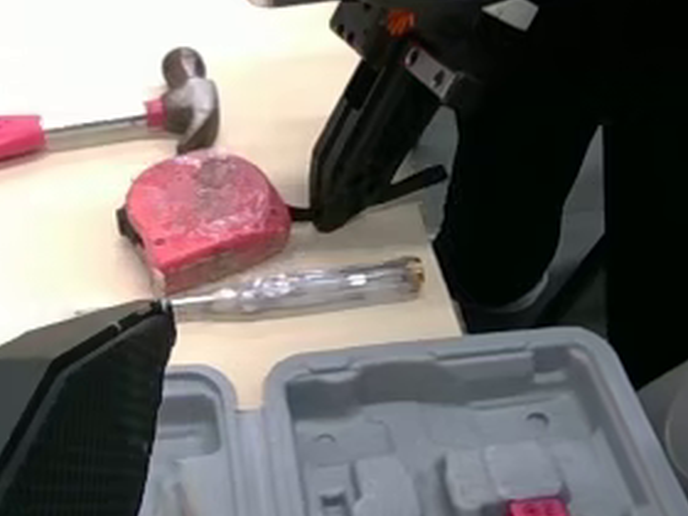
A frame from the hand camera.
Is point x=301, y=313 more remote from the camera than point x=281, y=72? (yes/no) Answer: no
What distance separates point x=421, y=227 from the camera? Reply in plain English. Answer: The camera sees point x=421, y=227 at a depth of 38.8 centimetres.
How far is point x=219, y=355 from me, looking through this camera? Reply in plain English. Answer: The distance from the camera to point x=219, y=355 comes out to 34.3 centimetres.
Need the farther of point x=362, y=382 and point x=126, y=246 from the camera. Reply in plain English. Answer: Of point x=362, y=382 and point x=126, y=246, the more remote from the camera is point x=126, y=246.
